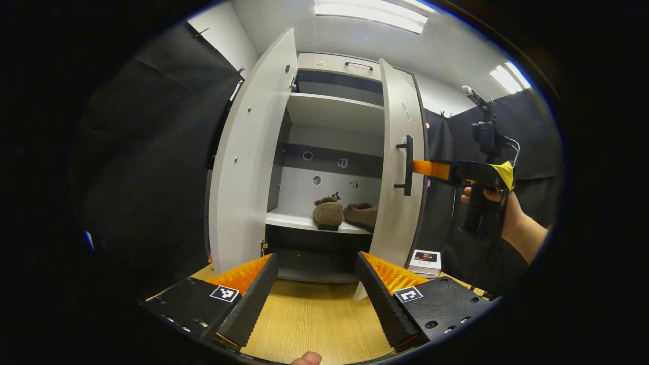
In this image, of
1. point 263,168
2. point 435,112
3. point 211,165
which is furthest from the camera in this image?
point 435,112

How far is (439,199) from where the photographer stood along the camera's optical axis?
1019 millimetres

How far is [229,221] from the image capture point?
0.713 ft

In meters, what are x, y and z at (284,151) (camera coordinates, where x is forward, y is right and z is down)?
(0.706, -0.176, -0.170)

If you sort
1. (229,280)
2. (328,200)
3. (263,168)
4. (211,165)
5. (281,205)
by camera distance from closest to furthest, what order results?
1. (229,280)
2. (211,165)
3. (263,168)
4. (328,200)
5. (281,205)

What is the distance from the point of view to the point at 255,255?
14.10 inches

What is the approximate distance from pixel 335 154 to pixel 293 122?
27.2 cm

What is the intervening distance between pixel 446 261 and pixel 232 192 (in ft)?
5.388

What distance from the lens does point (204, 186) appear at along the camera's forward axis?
2.727 feet

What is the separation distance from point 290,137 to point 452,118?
51.12 inches

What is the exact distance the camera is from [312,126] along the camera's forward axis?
0.744 meters

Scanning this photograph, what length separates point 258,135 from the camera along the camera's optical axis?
11.81 inches

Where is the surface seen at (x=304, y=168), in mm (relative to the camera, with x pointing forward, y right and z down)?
(746, -86, -83)

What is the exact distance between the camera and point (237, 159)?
0.225 metres

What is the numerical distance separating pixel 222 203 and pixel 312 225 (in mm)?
312

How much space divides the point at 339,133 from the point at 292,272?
726 mm

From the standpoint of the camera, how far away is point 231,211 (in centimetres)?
22.7

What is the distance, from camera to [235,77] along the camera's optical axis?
87.2 centimetres

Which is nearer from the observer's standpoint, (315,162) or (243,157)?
(243,157)

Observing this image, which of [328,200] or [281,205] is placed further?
[281,205]

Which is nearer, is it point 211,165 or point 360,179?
point 211,165

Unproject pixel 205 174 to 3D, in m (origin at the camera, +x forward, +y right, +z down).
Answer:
(0.832, -0.755, -0.070)

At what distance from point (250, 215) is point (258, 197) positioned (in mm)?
63
